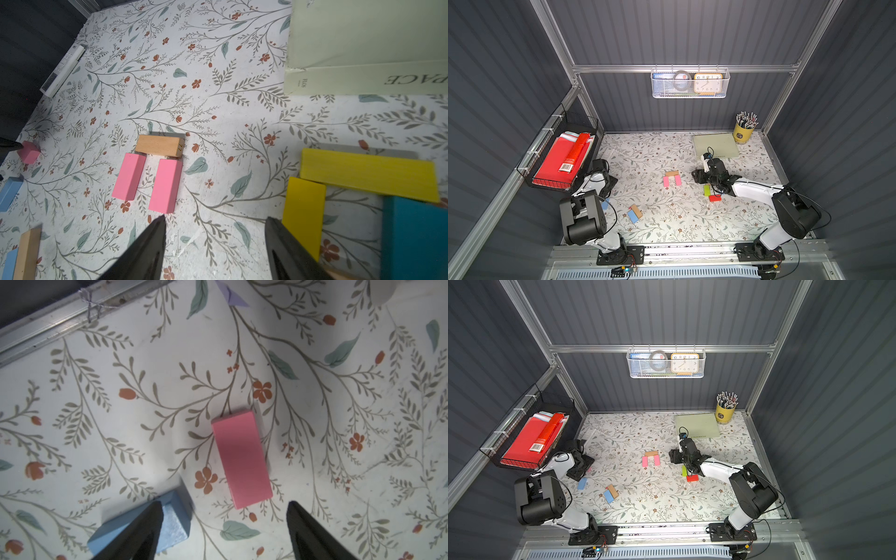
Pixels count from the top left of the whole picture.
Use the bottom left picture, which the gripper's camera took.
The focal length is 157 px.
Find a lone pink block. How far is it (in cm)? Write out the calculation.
Location: (241, 459)
Endpoints: (222, 463), (264, 451)
Span in pixels = √((264 - 222)² + (463 - 451)²) = 44 px
Actual span ≈ 2.9 cm
Depth = focal length × actual span / span in pixels = 157 × 2.9 / 44 = 10.3 cm
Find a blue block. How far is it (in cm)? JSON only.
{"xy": [174, 519], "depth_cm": 10.5}
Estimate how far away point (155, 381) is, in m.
0.108
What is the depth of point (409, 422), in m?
0.132
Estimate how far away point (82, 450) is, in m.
0.109
